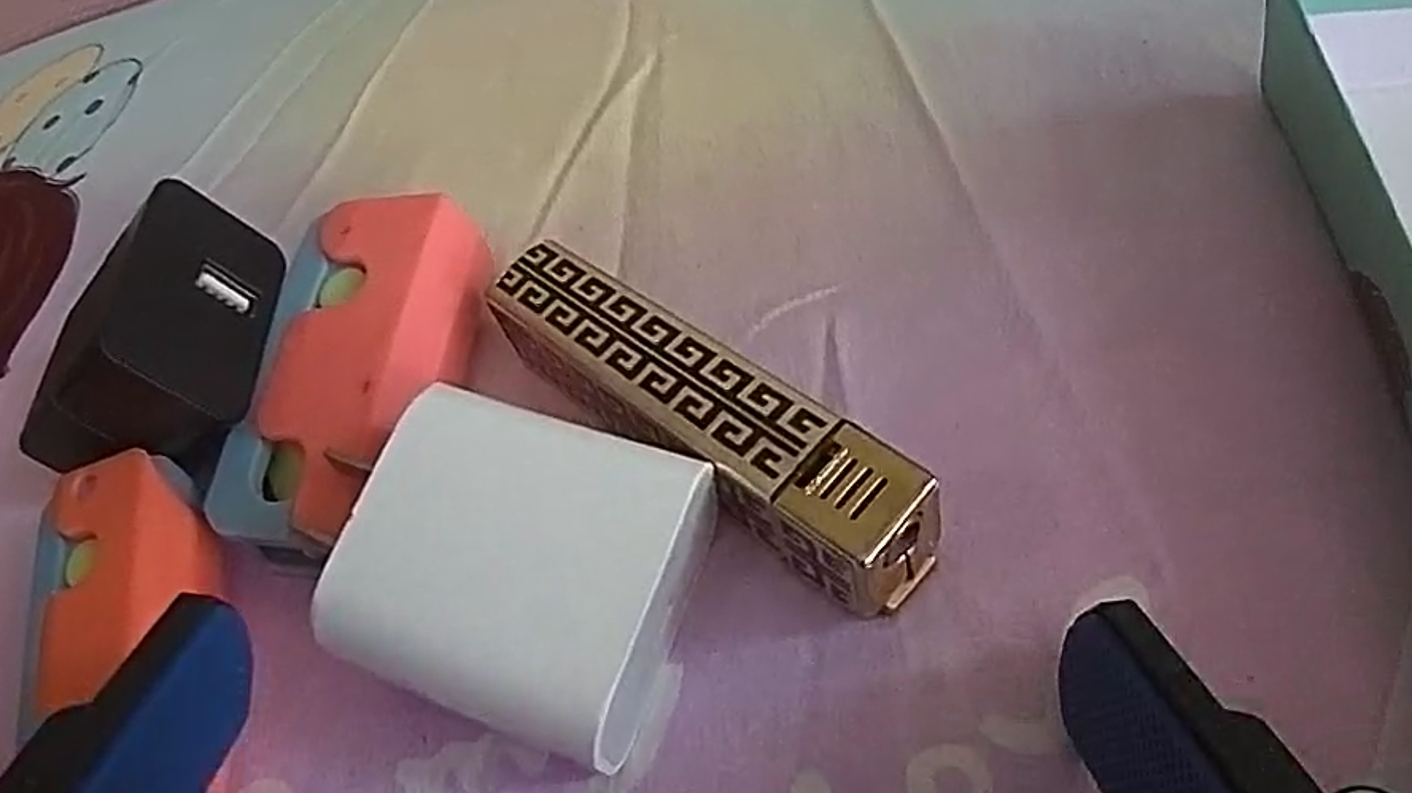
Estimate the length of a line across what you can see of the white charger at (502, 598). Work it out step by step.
True size ≈ 4.0 cm
Opposite edges: (456, 710), (575, 422)
Size in pixels = √((575 - 456)² + (710 - 422)²) = 312 px
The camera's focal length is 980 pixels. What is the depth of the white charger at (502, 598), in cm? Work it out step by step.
Depth = focal length · true size / size in pixels = 980 · 4.0 / 312 = 12.6 cm
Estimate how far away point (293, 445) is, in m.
0.15
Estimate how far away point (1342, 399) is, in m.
0.12
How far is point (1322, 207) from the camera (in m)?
0.14
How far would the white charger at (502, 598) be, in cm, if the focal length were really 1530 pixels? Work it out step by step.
Depth = focal length · true size / size in pixels = 1530 · 4.0 / 312 = 19.6 cm
